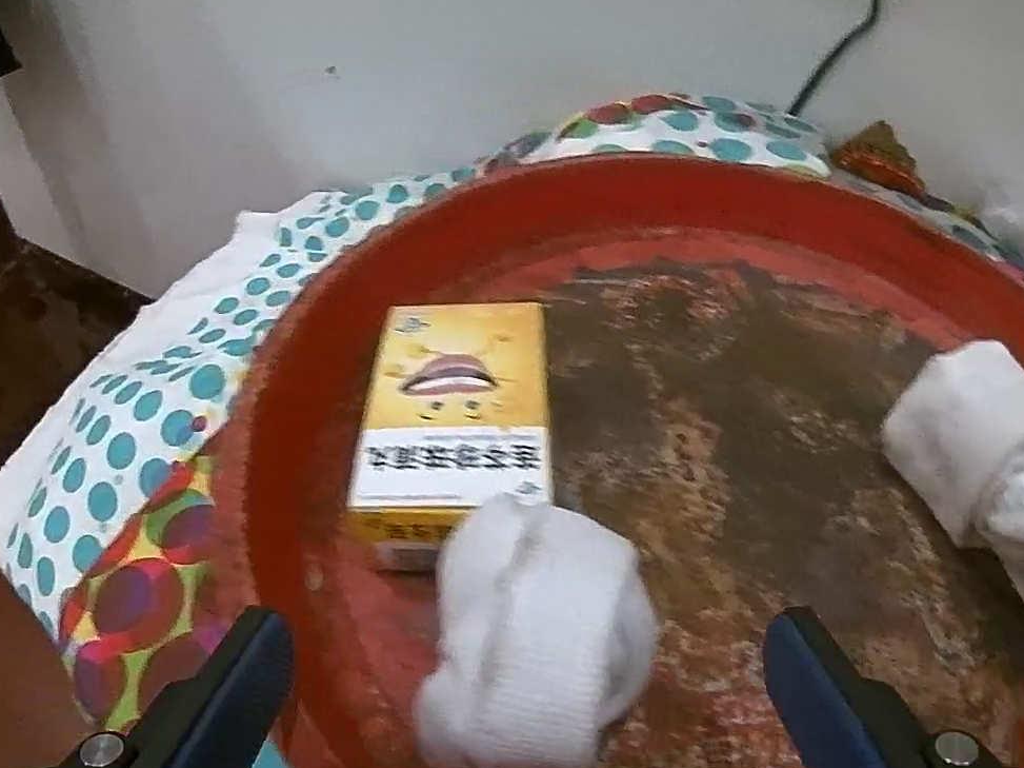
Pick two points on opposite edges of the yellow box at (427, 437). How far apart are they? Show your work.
Actual size ≈ 5.2 cm
Endpoints: (357, 440), (549, 433)
Apparent size = √((549 - 357)² + (440 - 433)²) = 192 px
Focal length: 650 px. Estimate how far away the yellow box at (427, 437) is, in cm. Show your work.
Depth = focal length × actual size / apparent size = 650 × 5.2 / 192 = 17.6 cm
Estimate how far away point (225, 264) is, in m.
0.56
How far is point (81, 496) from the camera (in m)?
0.34
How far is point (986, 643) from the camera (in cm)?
15.4
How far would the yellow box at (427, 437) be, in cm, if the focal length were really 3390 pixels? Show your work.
Depth = focal length × actual size / apparent size = 3390 × 5.2 / 192 = 91.8 cm
